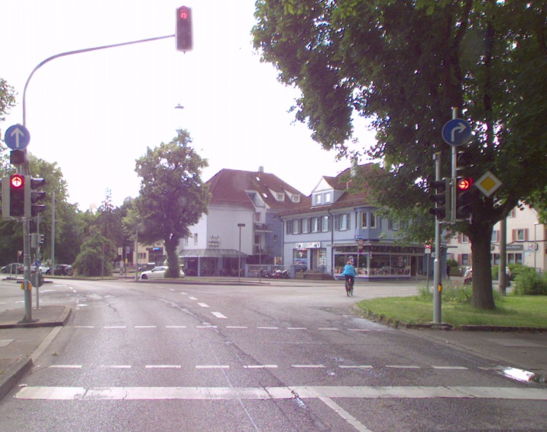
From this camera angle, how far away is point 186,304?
624 inches

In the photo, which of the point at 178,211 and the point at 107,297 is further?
the point at 178,211

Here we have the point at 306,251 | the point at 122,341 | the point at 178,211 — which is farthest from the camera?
the point at 306,251

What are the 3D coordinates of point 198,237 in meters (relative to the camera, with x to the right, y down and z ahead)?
(-9.73, 2.74, 58.16)

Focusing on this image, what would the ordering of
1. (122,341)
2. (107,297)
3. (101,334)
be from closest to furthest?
(122,341)
(101,334)
(107,297)

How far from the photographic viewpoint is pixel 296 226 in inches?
2162

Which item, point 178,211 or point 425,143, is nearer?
point 425,143

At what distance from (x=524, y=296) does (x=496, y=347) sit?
18715mm

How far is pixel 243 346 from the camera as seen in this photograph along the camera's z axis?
8062mm

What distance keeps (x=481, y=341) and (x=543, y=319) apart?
5464mm

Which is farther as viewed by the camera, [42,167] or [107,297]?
[42,167]

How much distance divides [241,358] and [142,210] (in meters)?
33.8

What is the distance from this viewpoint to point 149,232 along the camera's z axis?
123 feet

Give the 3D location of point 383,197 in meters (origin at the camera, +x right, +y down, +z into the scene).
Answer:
(3.32, -0.52, 16.00)

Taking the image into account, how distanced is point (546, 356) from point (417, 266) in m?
42.7

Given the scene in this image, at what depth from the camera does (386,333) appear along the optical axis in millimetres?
10688

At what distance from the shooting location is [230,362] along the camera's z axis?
22.6ft

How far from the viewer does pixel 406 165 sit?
52.2 feet

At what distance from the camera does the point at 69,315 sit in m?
11.2

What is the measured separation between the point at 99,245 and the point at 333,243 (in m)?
23.5

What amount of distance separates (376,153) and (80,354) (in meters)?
13.8

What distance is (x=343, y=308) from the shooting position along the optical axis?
17.0m

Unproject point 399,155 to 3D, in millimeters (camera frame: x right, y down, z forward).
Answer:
(4405, -2124, 18640)
